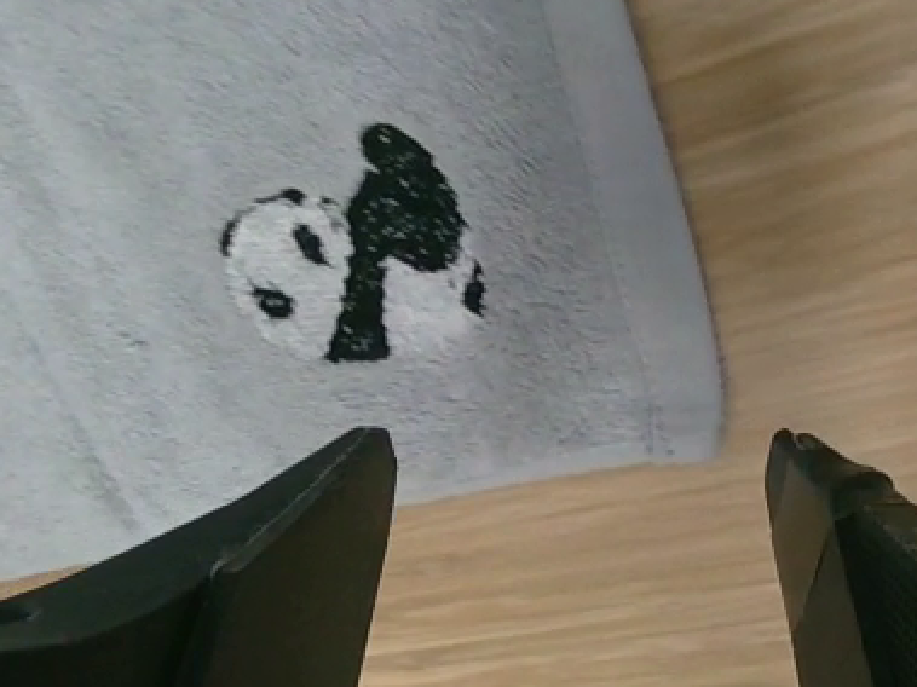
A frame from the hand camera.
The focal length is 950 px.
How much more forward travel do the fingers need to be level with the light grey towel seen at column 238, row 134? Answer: Roughly 8.0 centimeters.
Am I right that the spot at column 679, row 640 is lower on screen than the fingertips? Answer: Yes.
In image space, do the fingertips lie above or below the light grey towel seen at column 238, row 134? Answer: Below.
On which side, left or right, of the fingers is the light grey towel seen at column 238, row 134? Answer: Left.
